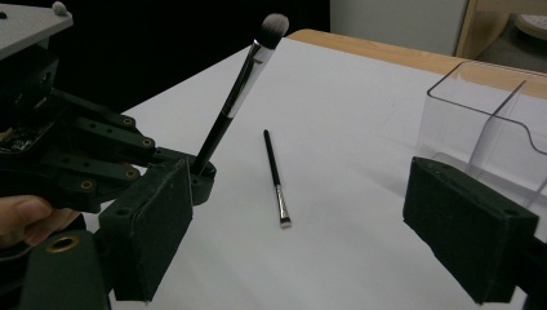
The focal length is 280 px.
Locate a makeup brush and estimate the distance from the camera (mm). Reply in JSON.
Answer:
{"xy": [241, 91], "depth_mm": 132}

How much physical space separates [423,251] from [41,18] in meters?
0.29

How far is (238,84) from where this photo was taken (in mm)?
131

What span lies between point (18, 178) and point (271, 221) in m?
0.19

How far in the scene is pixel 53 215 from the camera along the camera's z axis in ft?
0.51

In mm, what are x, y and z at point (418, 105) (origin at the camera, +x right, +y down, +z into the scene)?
(184, -63, 353)

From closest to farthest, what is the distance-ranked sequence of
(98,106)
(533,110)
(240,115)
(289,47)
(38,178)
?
(38,178) < (98,106) < (533,110) < (240,115) < (289,47)

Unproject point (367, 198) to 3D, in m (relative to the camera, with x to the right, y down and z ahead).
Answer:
(0.090, 0.042, 0.269)

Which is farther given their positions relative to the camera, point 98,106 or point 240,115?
point 240,115

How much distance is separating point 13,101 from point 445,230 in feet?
0.65

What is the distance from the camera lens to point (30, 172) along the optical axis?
138mm

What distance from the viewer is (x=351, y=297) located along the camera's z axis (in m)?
0.21

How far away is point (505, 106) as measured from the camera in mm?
192

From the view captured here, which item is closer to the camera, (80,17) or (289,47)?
(289,47)

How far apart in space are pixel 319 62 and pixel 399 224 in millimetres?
328

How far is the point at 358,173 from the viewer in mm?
293

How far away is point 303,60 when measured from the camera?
50.5 centimetres

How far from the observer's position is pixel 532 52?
4.529ft
